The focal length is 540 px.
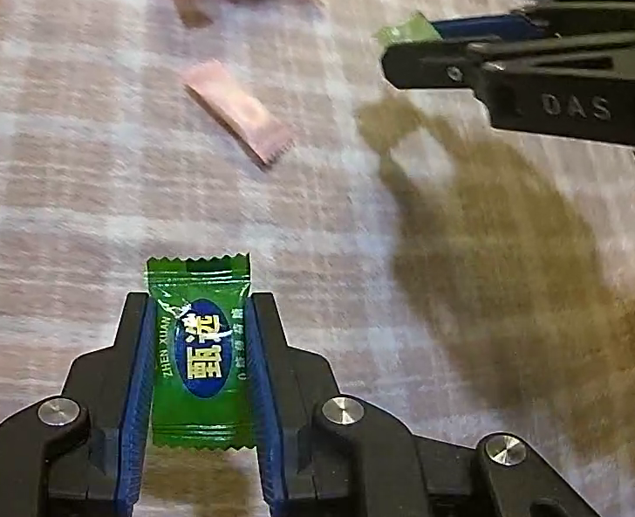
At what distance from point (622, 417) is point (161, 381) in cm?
25.2

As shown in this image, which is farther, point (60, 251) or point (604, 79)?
point (60, 251)

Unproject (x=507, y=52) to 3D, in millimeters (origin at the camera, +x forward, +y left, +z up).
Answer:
(151, -61, 60)

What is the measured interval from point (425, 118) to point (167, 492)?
0.20m

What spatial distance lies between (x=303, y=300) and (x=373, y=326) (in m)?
0.03

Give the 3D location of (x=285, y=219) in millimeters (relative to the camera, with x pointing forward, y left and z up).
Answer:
(205, 12, 15)

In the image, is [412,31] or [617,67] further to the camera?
[412,31]

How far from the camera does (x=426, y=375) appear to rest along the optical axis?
208 millimetres

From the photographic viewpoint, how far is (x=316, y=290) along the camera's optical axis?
200 millimetres

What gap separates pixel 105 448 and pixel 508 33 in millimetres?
204

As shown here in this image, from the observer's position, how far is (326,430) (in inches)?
3.19

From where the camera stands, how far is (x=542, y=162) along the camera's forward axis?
0.29 meters

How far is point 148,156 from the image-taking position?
0.19m

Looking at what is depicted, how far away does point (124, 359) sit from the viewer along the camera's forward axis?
0.302 ft

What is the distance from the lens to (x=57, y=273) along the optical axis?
0.526ft

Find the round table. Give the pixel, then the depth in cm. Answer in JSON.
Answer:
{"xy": [54, 79], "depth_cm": 18.2}

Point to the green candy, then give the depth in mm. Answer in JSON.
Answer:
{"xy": [200, 359], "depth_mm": 115}

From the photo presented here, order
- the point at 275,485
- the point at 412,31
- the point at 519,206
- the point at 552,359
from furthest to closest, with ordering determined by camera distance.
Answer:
the point at 519,206
the point at 552,359
the point at 412,31
the point at 275,485

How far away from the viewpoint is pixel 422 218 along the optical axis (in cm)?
23.6
